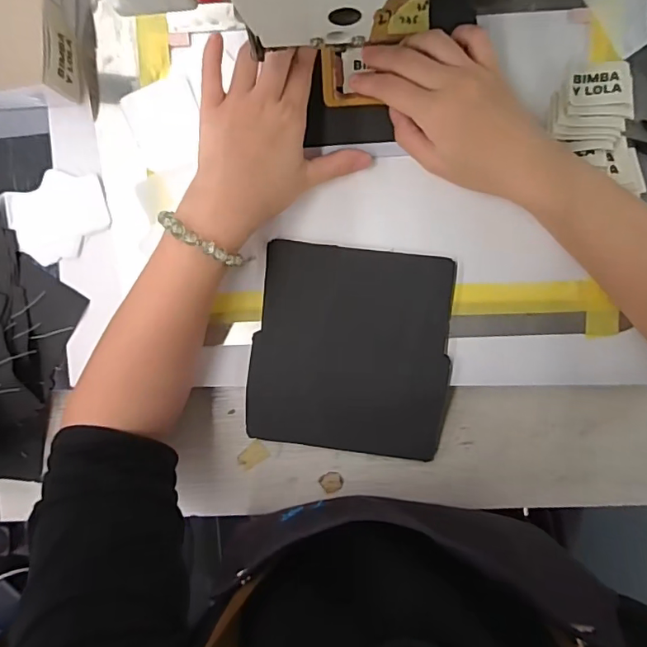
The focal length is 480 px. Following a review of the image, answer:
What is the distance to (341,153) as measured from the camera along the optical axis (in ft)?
1.153

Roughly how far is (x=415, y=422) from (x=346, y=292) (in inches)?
4.68

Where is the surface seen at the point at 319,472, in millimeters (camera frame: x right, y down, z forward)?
(-2, 127, 410)

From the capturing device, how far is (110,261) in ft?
1.291

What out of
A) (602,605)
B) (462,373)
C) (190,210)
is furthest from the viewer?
(462,373)

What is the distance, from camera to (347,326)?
1.288ft

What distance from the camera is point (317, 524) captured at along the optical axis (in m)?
0.283

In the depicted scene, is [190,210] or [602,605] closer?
[602,605]

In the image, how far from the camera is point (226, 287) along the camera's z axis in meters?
0.383

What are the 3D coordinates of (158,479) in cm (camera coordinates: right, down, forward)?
(-12.0, 11.4, 35.8)

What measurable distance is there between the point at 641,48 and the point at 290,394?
0.371m

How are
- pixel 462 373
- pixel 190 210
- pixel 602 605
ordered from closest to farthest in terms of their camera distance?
1. pixel 602 605
2. pixel 190 210
3. pixel 462 373

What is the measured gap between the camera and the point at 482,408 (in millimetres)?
391

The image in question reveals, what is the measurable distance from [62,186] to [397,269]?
27.1 centimetres

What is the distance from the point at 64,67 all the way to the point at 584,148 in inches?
15.16

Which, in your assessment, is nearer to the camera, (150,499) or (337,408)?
(150,499)

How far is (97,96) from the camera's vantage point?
389 millimetres

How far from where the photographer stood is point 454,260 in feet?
1.205

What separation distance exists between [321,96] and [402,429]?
26.5 cm

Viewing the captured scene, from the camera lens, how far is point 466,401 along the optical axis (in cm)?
39.3

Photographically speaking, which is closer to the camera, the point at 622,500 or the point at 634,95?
the point at 634,95

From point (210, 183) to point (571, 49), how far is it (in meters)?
0.282

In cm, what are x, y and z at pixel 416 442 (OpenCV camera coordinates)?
(7.6, 9.7, 38.8)
